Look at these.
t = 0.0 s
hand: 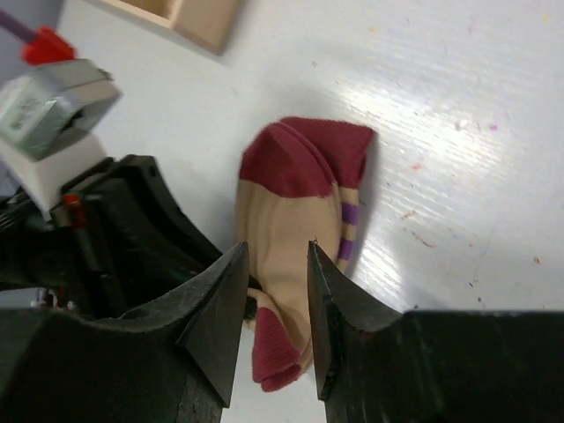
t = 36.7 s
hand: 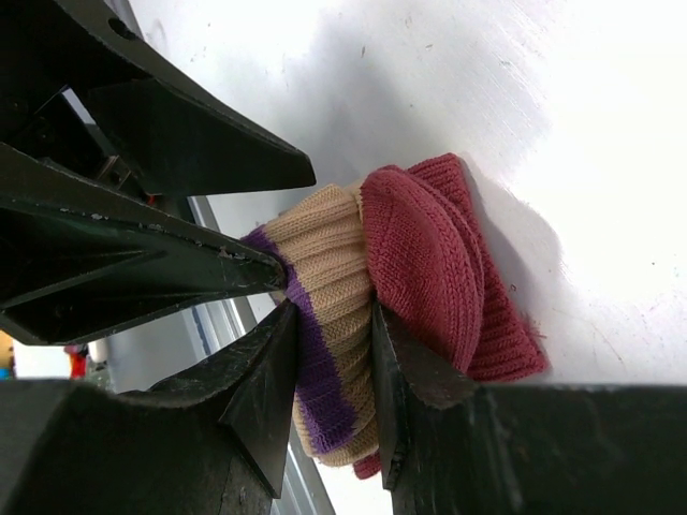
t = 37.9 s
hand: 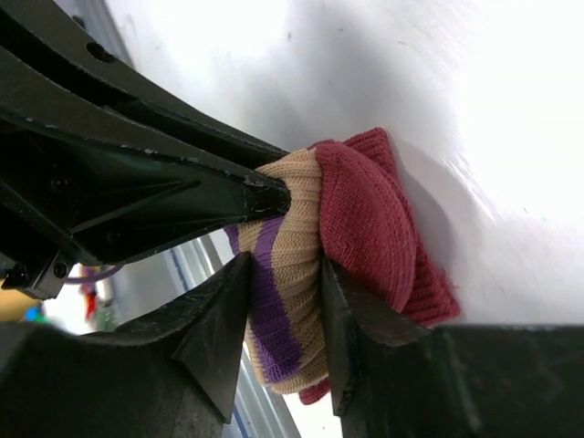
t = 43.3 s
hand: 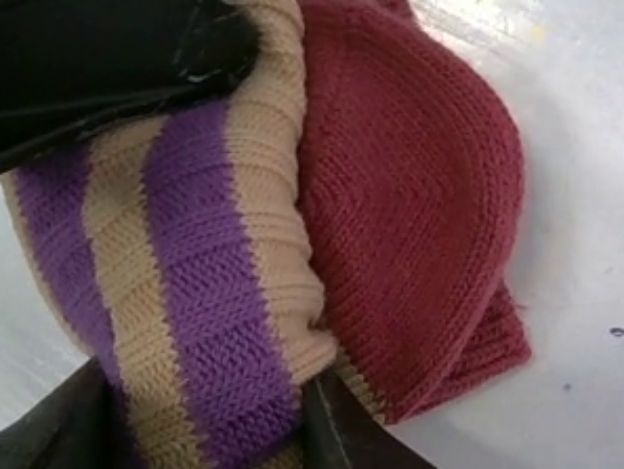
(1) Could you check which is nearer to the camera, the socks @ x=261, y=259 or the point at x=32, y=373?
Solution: the socks @ x=261, y=259
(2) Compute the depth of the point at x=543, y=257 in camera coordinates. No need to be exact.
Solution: approximately 15 centimetres
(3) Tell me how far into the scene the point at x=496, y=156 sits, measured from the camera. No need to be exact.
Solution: approximately 13 centimetres
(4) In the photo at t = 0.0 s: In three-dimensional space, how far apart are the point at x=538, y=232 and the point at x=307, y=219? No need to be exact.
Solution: approximately 12 centimetres
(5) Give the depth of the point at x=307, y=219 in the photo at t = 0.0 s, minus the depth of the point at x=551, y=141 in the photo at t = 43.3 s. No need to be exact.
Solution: 6 centimetres
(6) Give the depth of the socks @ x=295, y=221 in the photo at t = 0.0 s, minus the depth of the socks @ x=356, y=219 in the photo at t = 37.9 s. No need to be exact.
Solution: 10 centimetres
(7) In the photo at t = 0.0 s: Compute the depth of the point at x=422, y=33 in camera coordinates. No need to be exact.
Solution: approximately 19 centimetres
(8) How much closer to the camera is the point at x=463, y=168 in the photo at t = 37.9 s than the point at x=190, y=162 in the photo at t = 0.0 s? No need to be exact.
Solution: 20 centimetres
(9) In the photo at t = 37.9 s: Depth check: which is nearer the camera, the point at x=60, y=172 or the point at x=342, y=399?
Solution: the point at x=342, y=399
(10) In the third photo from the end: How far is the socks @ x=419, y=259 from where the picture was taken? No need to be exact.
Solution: approximately 12 centimetres
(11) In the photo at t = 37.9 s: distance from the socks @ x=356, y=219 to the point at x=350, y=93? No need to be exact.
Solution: approximately 5 centimetres
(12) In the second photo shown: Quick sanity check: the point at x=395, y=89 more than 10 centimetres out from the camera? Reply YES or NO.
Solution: YES
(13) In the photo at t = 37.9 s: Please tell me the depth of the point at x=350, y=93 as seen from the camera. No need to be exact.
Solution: approximately 14 centimetres
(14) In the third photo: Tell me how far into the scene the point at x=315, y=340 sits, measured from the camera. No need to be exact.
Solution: approximately 14 centimetres
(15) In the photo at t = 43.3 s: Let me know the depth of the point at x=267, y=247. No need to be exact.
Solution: approximately 13 centimetres
